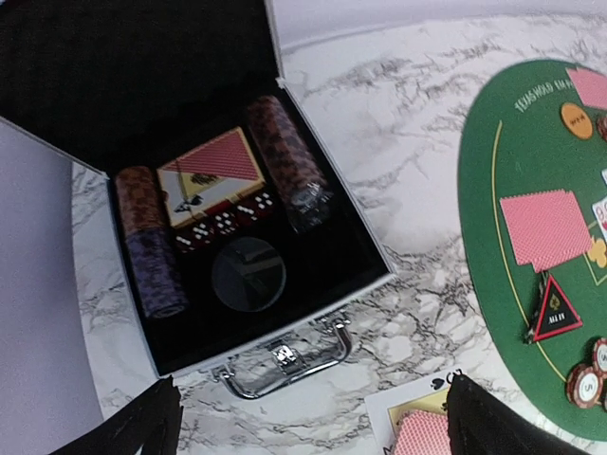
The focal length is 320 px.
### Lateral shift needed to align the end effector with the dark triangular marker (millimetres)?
Best guess: 216 millimetres right.

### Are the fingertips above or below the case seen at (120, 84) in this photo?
The fingertips appear below the case seen at (120, 84) in the photo.

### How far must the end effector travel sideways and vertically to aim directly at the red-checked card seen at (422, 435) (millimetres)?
Move 91 millimetres right and 152 millimetres down.

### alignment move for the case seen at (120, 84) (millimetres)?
144 millimetres left and 108 millimetres up should do it.

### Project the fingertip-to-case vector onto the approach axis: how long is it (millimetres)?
161 millimetres in the pointing direction.

